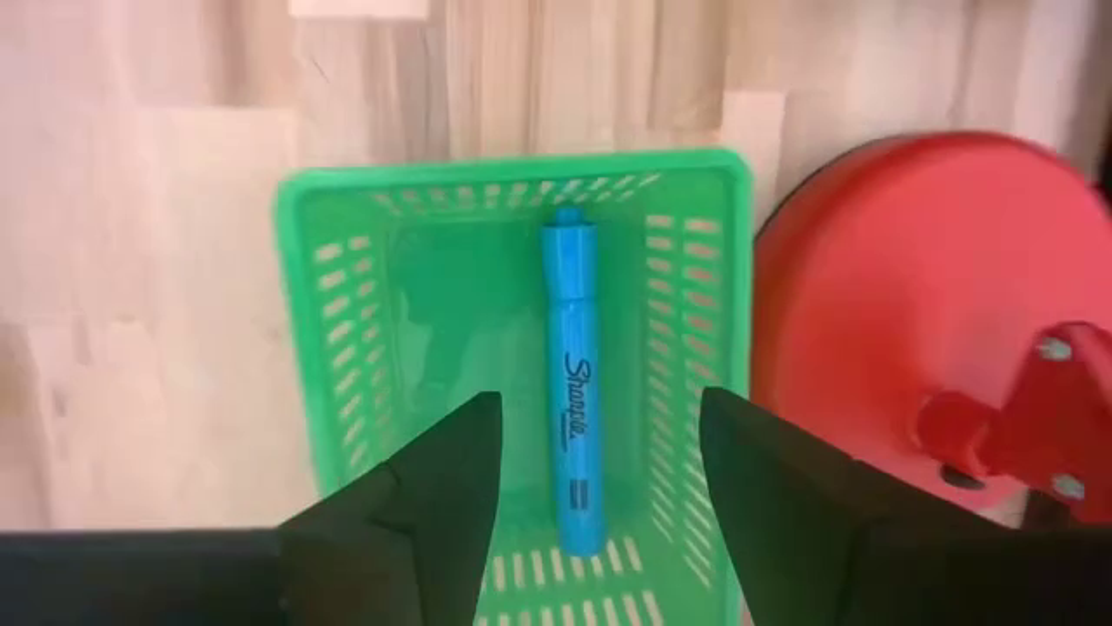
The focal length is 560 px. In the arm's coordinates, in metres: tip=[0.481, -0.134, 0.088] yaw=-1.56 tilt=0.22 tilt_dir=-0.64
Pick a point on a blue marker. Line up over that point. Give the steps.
Blue marker: at (570, 404)
Where the gripper would land: (554, 332)
Gap right in the image ~ 0.006 m
Gap up in the image ~ -0.024 m
Image right, in the arm's axes = (cos(yaw), sin(yaw)) = (cos(-1.56), sin(-1.56)) = (0.011, -1.000)
Image up, in the arm's axes = (-sin(yaw), cos(yaw)) = (1.000, 0.011)
Move = gap right * image right + gap up * image up = 0.006 * (0.011, -1.000) + (-0.024) * (1.000, 0.011) = (-0.024, -0.006) m
Target = tip + move = (0.481, -0.134) + (-0.024, -0.006) = (0.457, -0.140) m
Length of the move = sqrt((-0.024)**2 + (-0.006)**2) = 0.025 m
Lined up to begin with (within 0.02 m)? 0.025 >= 0.02, so no
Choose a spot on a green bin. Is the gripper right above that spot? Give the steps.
Green bin: at (339, 313)
Where the gripper would land: (554, 332)
Gap right in the image ~ -0.061 m
Gap up in the image ~ 0.012 m
Image right, in the arm's axes = (cos(yaw), sin(yaw)) = (cos(-1.56), sin(-1.56)) = (0.011, -1.000)
Image up, in the arm's axes = (-sin(yaw), cos(yaw)) = (1.000, 0.011)
Move = gap right * image right + gap up * image up = -0.061 * (0.011, -1.000) + 0.012 * (1.000, 0.011) = (0.011, 0.061) m
Target = tip + move = (0.481, -0.134) + (0.011, 0.061) = (0.492, -0.073) m
Length of the move = sqrt(0.011**2 + 0.061**2) = 0.062 m
Lined up (within 0.02 m)? 0.062 >= 0.02, so no
